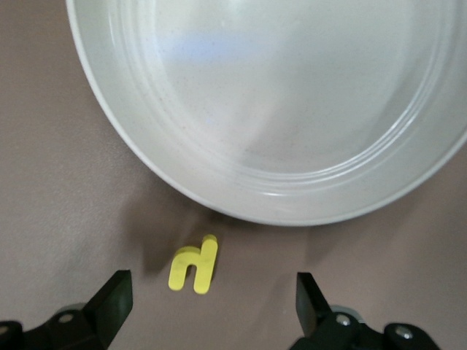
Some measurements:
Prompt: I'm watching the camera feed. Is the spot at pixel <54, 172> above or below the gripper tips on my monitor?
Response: Above

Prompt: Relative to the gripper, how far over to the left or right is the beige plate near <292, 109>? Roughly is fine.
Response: Right by 4 cm

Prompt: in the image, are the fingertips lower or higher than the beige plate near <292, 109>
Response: Lower

